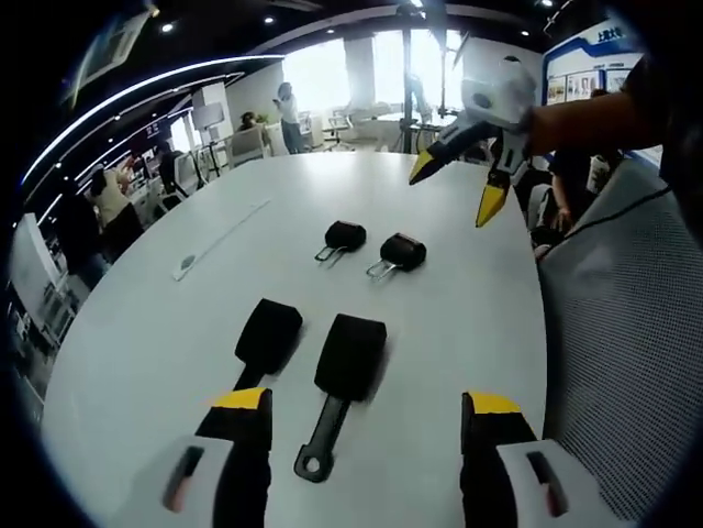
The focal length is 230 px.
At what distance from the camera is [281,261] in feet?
1.09

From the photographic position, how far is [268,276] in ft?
1.02

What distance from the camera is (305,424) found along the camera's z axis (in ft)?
0.56

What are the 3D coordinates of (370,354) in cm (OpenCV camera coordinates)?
(0.7, 6.0, 18.3)

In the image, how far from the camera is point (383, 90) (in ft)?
9.61

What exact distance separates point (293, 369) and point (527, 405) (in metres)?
0.23

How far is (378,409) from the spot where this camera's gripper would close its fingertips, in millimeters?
82

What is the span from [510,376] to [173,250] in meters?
0.66

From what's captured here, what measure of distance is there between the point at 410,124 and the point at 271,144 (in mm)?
2889

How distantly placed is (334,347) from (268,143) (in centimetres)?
328.9

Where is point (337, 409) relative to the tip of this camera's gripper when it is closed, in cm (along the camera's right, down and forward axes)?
(-2.4, 5.0, 5.7)

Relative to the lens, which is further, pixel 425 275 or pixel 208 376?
pixel 425 275

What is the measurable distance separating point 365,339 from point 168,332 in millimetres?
291

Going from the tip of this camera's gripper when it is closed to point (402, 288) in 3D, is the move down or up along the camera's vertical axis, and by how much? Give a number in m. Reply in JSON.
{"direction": "up", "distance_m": 0.049}

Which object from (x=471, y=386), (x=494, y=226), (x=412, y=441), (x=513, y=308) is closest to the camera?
(x=412, y=441)

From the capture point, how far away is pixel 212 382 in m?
0.20

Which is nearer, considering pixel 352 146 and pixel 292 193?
pixel 292 193

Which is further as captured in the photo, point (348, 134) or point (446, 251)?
point (348, 134)

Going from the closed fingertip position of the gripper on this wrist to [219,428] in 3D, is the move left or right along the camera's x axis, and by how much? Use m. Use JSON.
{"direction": "left", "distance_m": 0.058}

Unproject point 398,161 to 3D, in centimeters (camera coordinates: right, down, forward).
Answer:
(11.1, -36.9, 64.6)

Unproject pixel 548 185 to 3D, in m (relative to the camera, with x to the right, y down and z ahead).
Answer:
(0.861, -0.439, 0.749)

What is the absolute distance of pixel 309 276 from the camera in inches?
11.92

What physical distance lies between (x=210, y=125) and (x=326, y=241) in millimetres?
3964

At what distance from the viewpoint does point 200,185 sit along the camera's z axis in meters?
1.71

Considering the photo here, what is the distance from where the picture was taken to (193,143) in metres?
2.83

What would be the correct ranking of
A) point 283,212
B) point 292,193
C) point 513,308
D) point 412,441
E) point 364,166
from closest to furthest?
point 412,441 → point 513,308 → point 283,212 → point 292,193 → point 364,166

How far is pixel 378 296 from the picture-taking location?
0.884 feet
